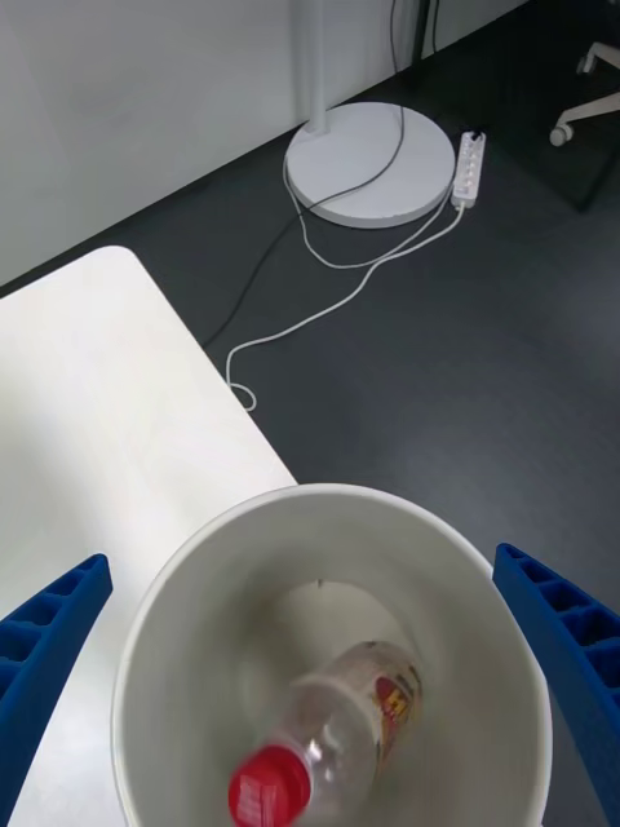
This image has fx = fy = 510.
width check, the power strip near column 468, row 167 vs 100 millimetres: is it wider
No
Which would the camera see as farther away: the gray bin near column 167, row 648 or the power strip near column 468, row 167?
The power strip
